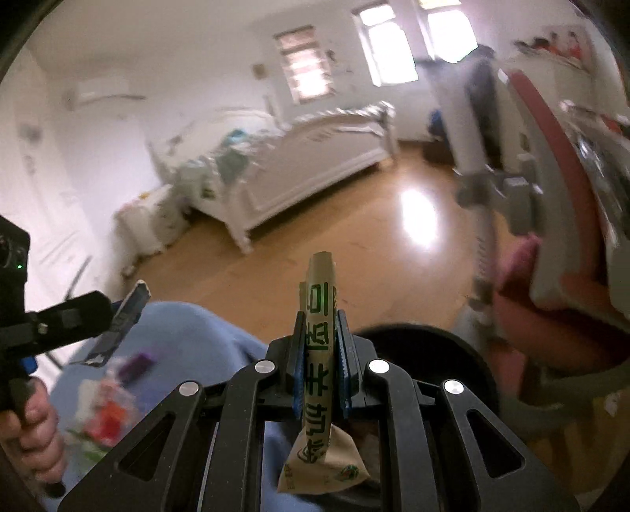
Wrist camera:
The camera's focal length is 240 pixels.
| flattened brown paper packet position in the image | (321, 354) |
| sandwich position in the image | no sandwich in view |
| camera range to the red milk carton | not in frame |
| the point at (151, 243) to the point at (474, 142) dist | 281.6 centimetres |
| the point at (320, 125) compared to the dark round bin, nearer | the dark round bin |
| the point at (276, 290) camera distance | 125.0 centimetres |
